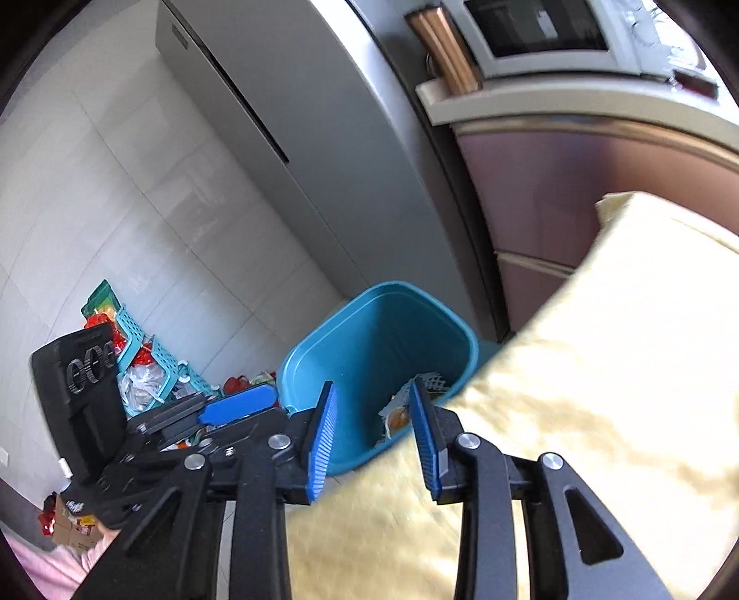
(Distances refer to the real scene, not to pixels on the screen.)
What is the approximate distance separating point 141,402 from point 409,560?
1223 millimetres

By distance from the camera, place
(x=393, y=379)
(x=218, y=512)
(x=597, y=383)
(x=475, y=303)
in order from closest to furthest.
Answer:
(x=218, y=512)
(x=597, y=383)
(x=393, y=379)
(x=475, y=303)

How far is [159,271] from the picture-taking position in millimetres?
985

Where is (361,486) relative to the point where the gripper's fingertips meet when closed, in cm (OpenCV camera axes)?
(-0.7, 6.0, 1.4)

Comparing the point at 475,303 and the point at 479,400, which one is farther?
the point at 475,303

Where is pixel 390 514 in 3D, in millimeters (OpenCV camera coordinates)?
(10, 103, 125)

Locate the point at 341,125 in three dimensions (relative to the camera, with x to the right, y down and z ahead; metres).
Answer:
(-0.064, -0.406, 0.489)

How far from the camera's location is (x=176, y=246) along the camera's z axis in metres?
1.003

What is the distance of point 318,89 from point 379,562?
681mm

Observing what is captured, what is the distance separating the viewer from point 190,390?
1.030 metres

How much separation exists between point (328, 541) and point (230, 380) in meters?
1.396

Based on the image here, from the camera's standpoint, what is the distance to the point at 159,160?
814mm

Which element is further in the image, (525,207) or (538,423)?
(525,207)

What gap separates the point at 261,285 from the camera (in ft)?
4.295

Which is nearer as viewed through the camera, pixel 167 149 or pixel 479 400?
pixel 479 400

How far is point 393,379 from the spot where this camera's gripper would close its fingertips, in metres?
0.310

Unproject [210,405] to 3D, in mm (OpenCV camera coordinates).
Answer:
(-113, 59, 169)

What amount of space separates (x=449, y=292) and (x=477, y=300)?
0.081m

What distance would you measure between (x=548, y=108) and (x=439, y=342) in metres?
0.386

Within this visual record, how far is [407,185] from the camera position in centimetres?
52.6

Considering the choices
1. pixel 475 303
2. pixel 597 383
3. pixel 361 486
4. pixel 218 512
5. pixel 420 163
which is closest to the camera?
pixel 218 512

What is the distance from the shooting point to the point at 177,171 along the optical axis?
2.901ft

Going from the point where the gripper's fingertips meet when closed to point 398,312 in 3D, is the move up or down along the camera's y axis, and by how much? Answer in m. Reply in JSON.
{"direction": "up", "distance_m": 0.045}

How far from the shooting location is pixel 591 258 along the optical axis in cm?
15.8

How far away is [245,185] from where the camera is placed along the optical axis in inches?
42.89

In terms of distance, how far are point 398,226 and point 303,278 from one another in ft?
2.824

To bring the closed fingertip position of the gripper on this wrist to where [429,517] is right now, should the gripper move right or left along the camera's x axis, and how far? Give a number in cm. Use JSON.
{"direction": "right", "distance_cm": 2.8}
